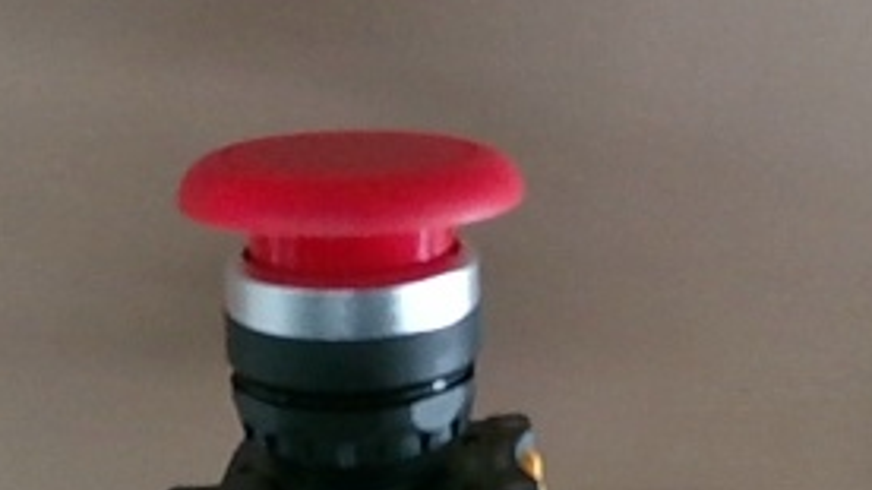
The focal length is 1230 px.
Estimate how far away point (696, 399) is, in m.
0.35
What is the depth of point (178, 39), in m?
0.31
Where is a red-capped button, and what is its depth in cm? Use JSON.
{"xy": [336, 210], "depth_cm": 13.4}
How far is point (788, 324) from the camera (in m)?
0.35
